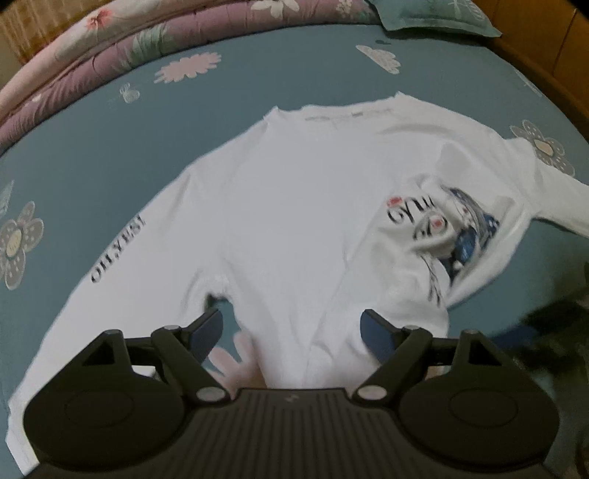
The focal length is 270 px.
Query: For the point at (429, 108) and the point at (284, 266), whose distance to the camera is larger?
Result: the point at (429, 108)
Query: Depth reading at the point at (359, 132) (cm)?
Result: 31.5 cm
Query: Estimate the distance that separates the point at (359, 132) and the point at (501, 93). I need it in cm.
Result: 43.0 cm
